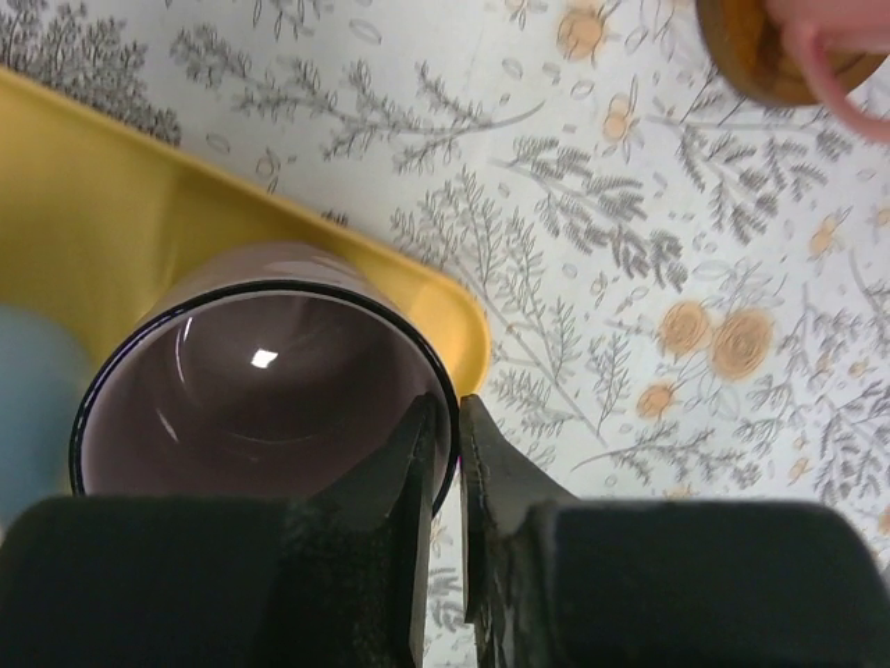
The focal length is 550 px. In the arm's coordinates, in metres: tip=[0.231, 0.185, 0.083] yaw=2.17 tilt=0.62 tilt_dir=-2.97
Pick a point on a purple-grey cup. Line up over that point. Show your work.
Purple-grey cup: at (264, 390)
Going straight down, the gripper lands at: (394, 329)
Gap right in the picture ≈ -0.051 m
Gap up in the picture ≈ -0.010 m
Picture right, in the arm's axes = (cos(yaw), sin(yaw)) = (cos(2.17), sin(2.17)) = (-0.564, 0.826)
Picture up, in the arm's axes = (-sin(yaw), cos(yaw)) = (-0.826, -0.564)
Move = gap right × picture right + gap up × picture up = -0.051 × (-0.564, 0.826) + (-0.010) × (-0.826, -0.564) = (0.037, -0.036) m
New position = tip + move = (0.231, 0.185) + (0.037, -0.036) = (0.268, 0.149) m
Length of the move = √(0.037² + (-0.036)²) = 0.052 m
Lined up before the move (within 0.02 m)? 0.052 ≥ 0.02, so no
